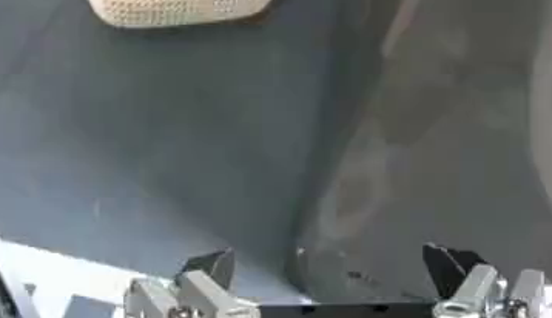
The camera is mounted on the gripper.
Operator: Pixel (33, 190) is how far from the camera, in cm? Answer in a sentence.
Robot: In this image, the depth of pixel (33, 190) is roughly 66.9 centimeters.
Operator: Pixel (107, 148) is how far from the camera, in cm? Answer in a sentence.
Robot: In this image, the depth of pixel (107, 148) is roughly 71.9 centimeters.
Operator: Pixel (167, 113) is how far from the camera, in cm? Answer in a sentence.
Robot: In this image, the depth of pixel (167, 113) is roughly 76.9 centimeters.
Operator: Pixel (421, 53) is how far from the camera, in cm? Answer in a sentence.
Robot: In this image, the depth of pixel (421, 53) is roughly 36.5 centimeters.
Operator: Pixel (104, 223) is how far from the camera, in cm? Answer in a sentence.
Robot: In this image, the depth of pixel (104, 223) is roughly 65.8 centimeters.
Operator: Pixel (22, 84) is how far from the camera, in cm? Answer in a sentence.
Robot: In this image, the depth of pixel (22, 84) is roughly 76.5 centimeters.
